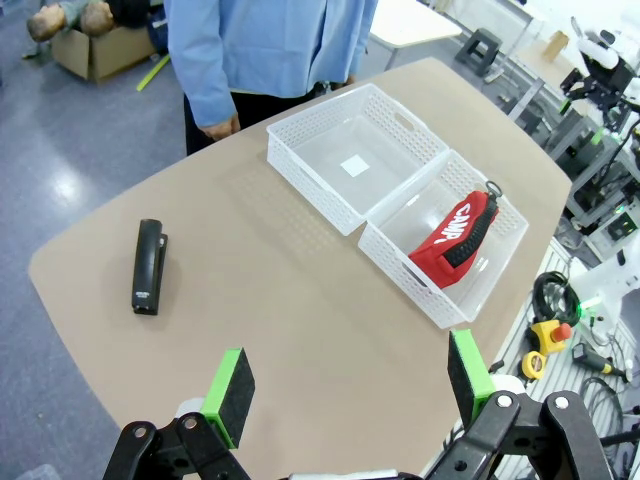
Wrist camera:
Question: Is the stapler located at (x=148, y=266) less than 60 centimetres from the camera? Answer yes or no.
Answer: Yes

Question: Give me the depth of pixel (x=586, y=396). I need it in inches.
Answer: 27.9 inches

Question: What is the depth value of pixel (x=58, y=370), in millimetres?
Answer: 1033 millimetres

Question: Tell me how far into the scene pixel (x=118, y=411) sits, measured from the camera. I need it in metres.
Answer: 0.361 metres

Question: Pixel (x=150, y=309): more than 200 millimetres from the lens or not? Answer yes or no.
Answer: Yes

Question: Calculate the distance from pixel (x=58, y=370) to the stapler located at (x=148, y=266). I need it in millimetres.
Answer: 1070 millimetres

